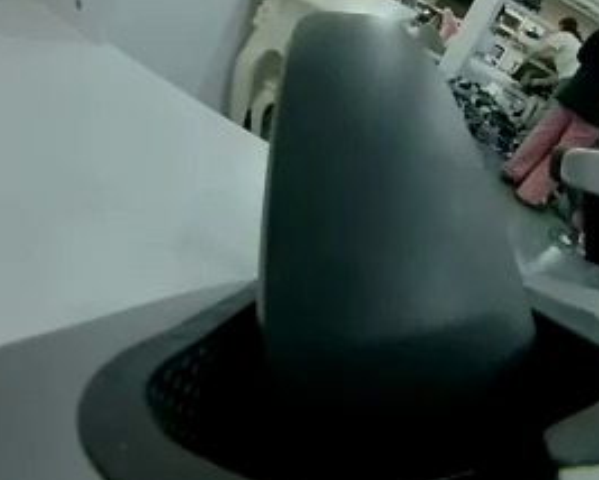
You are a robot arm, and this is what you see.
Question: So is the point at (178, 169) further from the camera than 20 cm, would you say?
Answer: yes

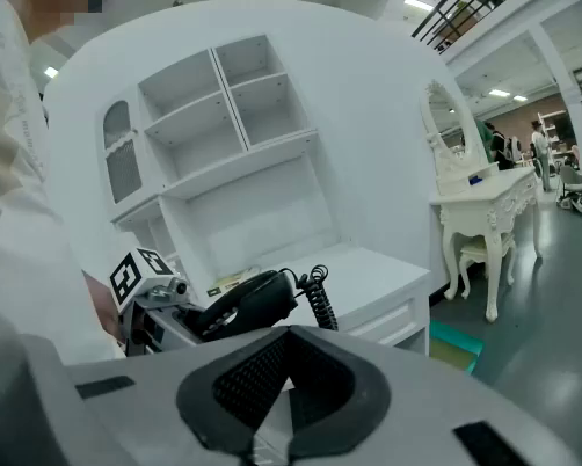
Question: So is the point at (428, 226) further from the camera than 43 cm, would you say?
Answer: yes

